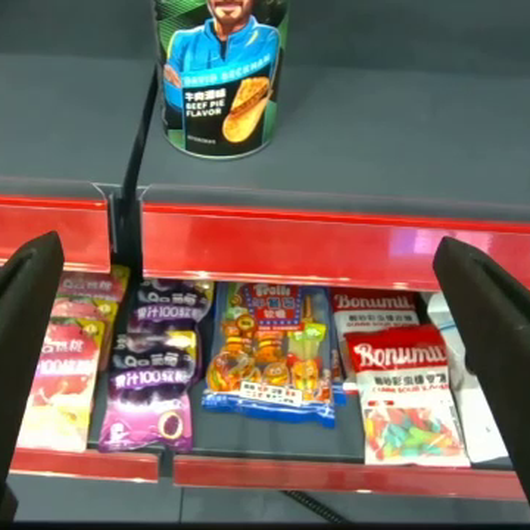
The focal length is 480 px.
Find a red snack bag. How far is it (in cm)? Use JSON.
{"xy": [398, 354], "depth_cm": 60.4}
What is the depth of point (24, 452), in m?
0.560
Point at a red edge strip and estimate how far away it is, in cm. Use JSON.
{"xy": [202, 471], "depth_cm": 56.9}
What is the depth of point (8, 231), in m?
0.255
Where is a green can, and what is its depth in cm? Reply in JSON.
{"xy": [221, 36], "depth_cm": 21.3}
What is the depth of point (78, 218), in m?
0.248
